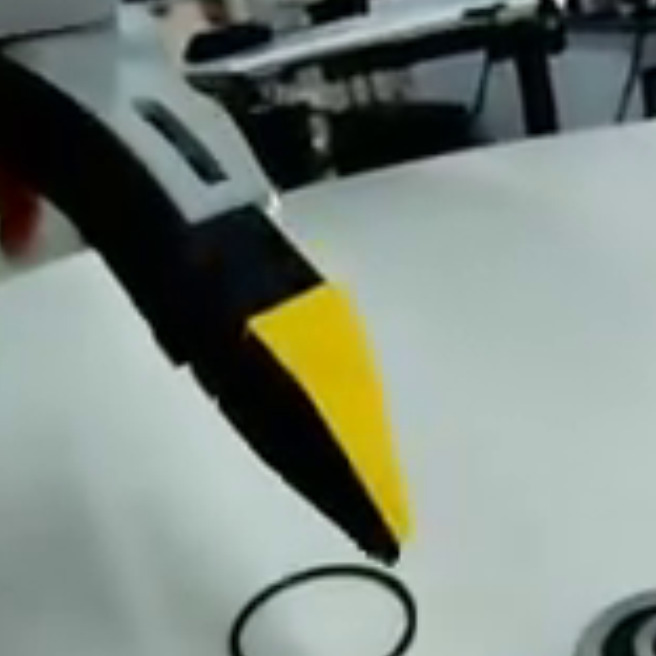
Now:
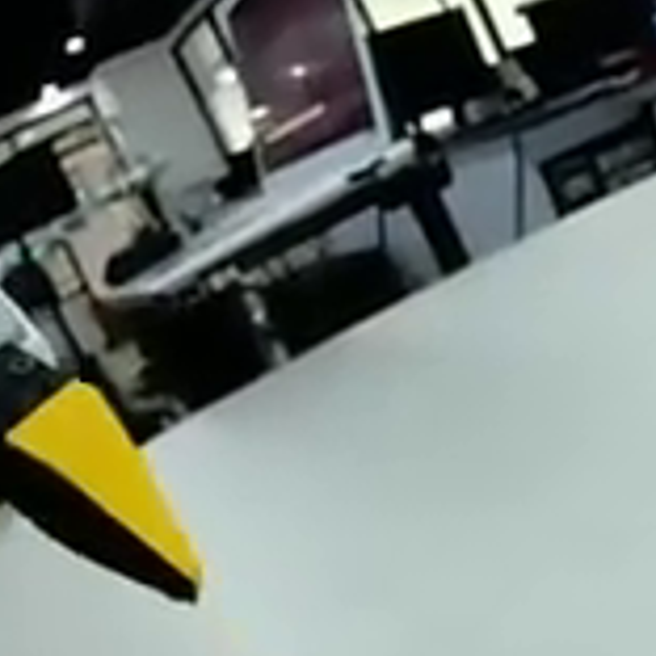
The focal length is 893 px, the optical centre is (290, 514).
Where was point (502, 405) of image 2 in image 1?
[577, 265]
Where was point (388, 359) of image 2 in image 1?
[463, 196]
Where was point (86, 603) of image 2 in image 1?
[98, 354]
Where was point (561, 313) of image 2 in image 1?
[651, 199]
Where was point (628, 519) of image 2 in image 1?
out of view
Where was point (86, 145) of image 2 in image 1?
out of view
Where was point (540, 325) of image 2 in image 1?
[627, 205]
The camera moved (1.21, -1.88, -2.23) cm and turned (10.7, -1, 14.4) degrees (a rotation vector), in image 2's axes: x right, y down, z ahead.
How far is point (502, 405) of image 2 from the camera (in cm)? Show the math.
Match in image 1: (577, 265)
Lens distortion: too large to triangulate
Depth ≈ 42.2 cm
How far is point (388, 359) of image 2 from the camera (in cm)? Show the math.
Match in image 1: (463, 196)
Lens distortion: too large to triangulate
Depth ≈ 57.9 cm
